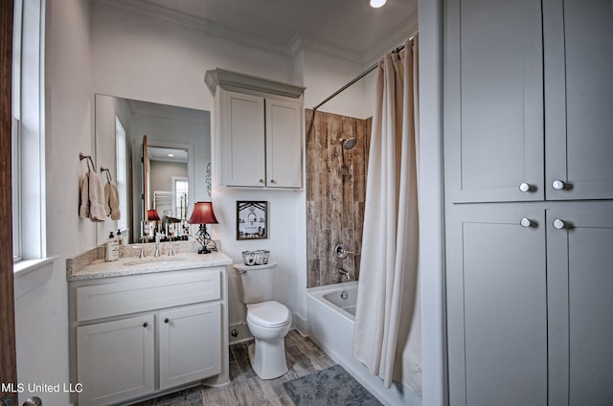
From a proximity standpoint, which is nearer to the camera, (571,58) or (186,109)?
(571,58)

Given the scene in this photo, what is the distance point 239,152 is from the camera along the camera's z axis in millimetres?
2393

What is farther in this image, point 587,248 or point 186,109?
point 186,109

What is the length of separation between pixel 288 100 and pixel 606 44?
2.19 metres

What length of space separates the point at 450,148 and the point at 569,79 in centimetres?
40

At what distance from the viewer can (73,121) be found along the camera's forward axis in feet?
5.40

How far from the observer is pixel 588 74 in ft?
2.58

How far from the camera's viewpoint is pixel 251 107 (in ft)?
7.98

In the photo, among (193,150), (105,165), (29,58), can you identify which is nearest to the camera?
(29,58)

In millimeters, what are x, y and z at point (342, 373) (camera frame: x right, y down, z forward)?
(276, 1314, 2043)

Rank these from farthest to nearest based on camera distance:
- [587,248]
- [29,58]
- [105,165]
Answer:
[105,165]
[29,58]
[587,248]

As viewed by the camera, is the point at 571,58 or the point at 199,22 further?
the point at 199,22

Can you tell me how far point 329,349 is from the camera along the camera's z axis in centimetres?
230

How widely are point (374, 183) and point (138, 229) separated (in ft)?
6.36

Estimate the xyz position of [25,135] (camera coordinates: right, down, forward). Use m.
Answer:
(-1.28, -0.31, 1.21)

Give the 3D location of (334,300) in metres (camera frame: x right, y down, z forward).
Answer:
(0.28, 0.98, 2.68)

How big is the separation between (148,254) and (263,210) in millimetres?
1075

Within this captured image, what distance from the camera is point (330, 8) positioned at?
89.5 inches

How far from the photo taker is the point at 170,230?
2330mm

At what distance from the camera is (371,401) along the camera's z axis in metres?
1.75

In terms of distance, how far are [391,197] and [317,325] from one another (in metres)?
1.53

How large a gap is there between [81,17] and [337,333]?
9.87ft

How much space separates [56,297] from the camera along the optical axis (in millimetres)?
1381
